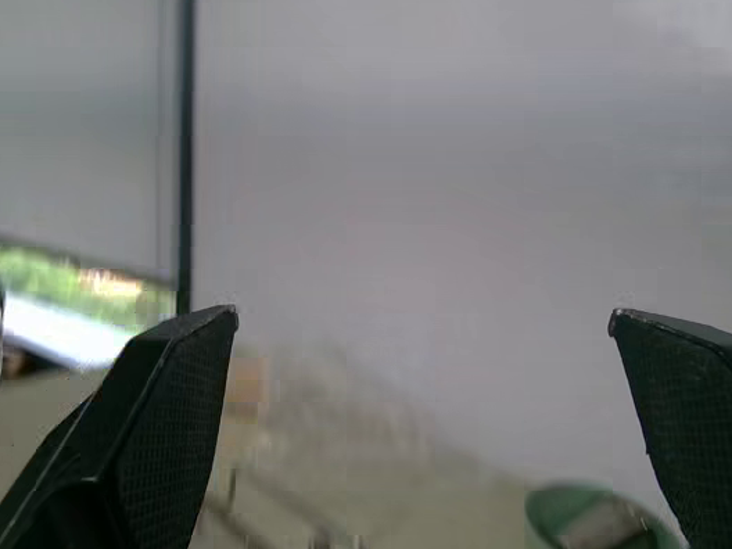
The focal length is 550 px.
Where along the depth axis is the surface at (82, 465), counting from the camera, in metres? I'd say 0.057 metres.
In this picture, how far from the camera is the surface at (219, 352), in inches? About 3.7 inches from the camera.
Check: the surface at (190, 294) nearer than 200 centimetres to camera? Yes.
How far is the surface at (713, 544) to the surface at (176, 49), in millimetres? My estimate is 1100 millimetres.
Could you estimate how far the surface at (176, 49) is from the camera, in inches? It's about 39.3 inches away.
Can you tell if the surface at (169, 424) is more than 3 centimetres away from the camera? Yes.
